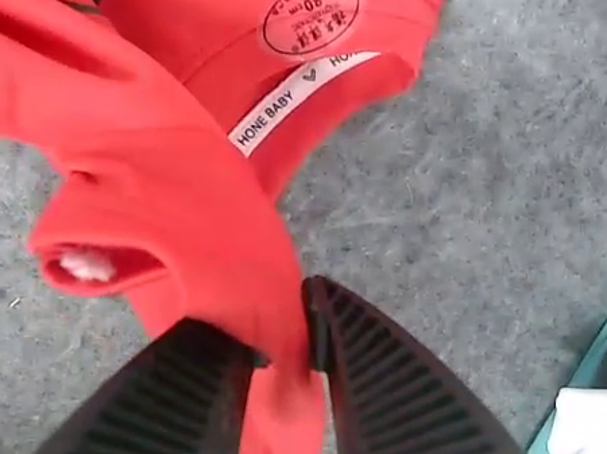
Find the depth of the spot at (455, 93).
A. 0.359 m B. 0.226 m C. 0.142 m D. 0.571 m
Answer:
B.
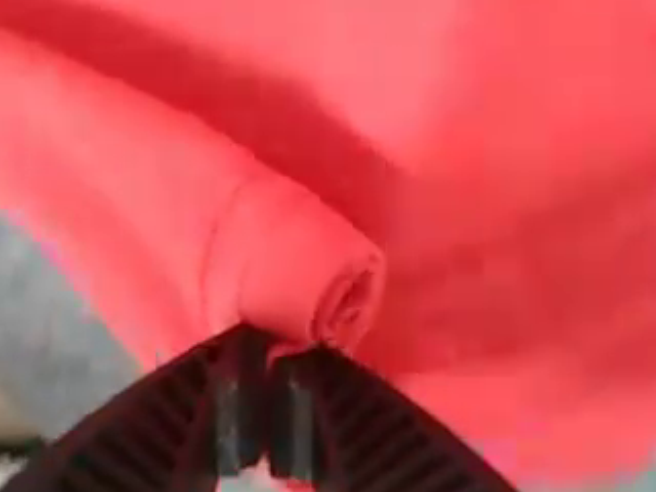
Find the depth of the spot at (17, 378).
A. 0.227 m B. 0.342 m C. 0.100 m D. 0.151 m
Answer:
A.
